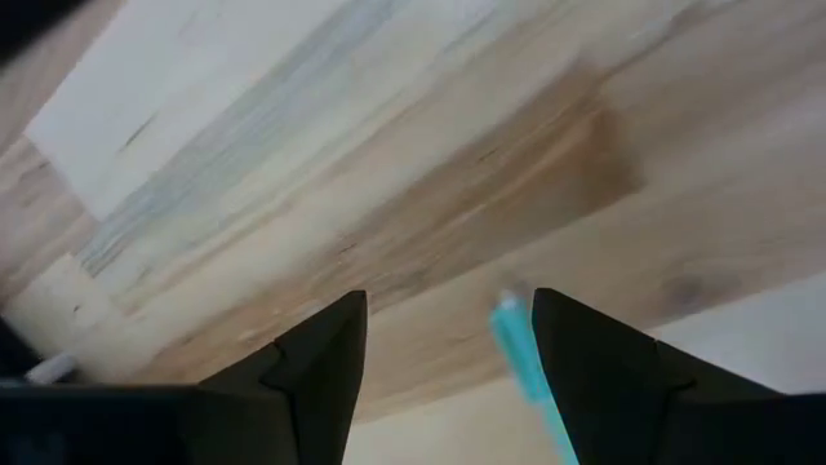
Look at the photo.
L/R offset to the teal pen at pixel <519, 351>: Right by 2.6 centimetres
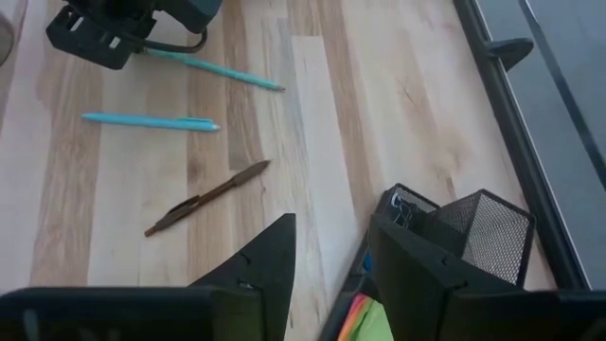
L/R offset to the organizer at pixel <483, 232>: Right by 14.0 centimetres
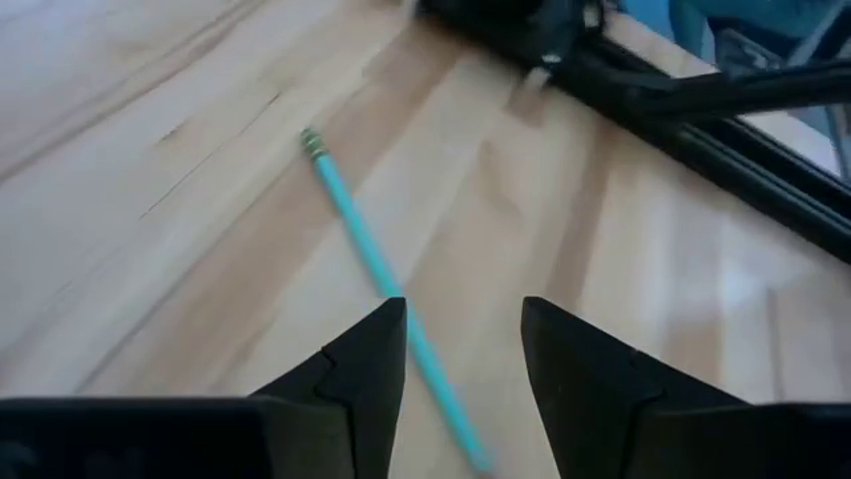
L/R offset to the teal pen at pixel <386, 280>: Left by 3.0 centimetres
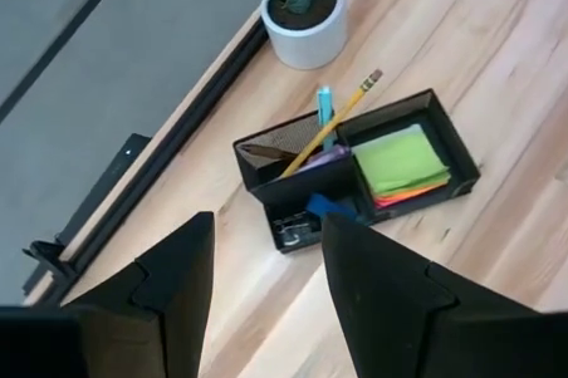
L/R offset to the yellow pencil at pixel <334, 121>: Right by 8.2 centimetres
